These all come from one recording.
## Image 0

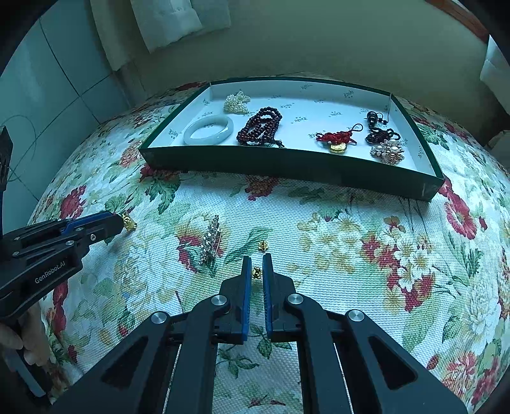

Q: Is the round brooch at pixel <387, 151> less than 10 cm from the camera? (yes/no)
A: no
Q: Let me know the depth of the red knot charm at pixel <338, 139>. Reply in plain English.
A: I'd estimate 19.2 cm.
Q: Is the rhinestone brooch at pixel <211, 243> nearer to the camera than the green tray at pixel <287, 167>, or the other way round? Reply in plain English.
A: Should be the rhinestone brooch.
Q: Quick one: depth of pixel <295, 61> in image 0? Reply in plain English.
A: Roughly 40.7 cm.
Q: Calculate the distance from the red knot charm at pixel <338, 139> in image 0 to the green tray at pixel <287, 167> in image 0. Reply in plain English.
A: approx 8.0 cm
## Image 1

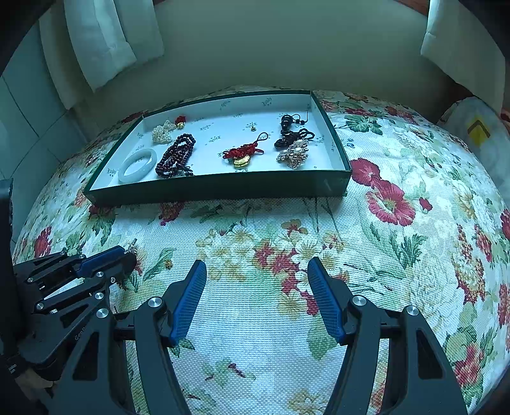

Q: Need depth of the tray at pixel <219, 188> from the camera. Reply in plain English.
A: The depth is 17.9 cm.
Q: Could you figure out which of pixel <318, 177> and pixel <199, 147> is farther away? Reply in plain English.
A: Pixel <199, 147>.
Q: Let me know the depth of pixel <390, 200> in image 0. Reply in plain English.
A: Close to 15.3 cm.
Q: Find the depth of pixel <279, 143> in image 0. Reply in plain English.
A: About 19.6 cm.
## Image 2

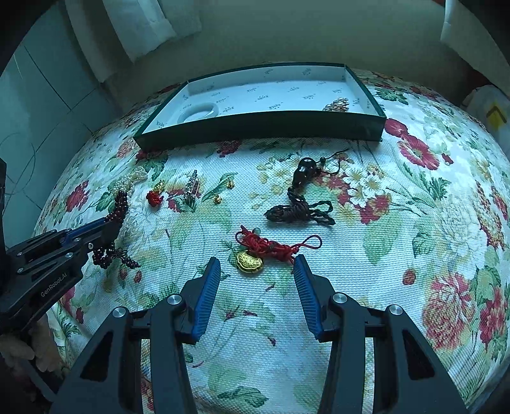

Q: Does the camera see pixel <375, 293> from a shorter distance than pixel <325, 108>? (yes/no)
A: yes
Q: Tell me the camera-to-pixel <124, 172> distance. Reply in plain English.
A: Pixel <124, 172> sits about 24.6 cm away.
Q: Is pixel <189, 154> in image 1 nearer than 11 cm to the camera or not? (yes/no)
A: no
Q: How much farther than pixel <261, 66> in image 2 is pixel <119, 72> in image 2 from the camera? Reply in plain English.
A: The gap is 18.4 cm.
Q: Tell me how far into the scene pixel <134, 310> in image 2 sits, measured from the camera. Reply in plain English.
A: Depth: 13.3 cm.
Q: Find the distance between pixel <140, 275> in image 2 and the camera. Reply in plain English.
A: Around 15.1 cm.
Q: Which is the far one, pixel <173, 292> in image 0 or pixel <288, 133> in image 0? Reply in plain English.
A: Pixel <288, 133> in image 0 sits farther back.
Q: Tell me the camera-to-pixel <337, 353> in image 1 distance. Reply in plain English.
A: About 10.3 cm from the camera.
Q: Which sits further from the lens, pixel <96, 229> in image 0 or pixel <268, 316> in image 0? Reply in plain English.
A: My answer is pixel <96, 229> in image 0.
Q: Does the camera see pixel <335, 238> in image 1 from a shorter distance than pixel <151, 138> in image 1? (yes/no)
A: yes
